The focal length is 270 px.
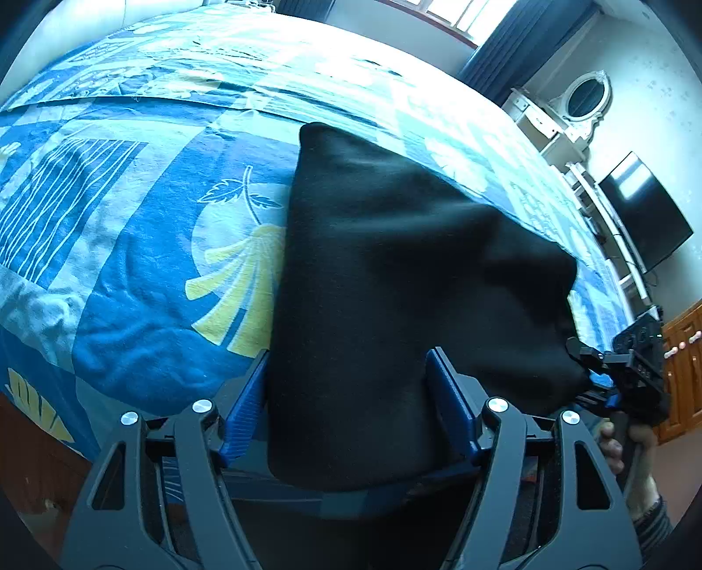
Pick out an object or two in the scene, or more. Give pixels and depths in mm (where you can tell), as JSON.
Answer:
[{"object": "oval mirror", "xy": [584, 97]}, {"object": "black pants", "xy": [395, 263], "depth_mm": 152}, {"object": "dark screen", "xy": [645, 211]}, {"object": "blue patterned bedspread", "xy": [145, 263], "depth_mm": 129}]

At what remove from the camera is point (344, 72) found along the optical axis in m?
0.435

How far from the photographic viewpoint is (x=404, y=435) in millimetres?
109

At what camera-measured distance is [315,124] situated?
0.212 metres

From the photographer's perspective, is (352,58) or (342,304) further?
(352,58)

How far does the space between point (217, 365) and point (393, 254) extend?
11.3 cm

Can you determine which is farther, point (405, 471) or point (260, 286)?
point (260, 286)

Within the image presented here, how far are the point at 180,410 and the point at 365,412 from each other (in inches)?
3.64

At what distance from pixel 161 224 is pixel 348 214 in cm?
12.5

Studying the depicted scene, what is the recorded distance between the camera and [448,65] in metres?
2.069

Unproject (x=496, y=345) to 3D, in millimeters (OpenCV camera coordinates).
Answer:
(101, 43, 167)

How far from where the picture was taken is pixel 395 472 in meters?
0.099

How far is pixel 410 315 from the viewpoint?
0.146 meters

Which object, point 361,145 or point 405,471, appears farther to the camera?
point 361,145

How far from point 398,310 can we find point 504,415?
8.4cm

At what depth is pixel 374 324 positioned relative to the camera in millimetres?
132

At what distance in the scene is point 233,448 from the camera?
64 mm

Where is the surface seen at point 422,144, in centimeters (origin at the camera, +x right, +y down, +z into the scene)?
(10.6, -20.6, 35.1)
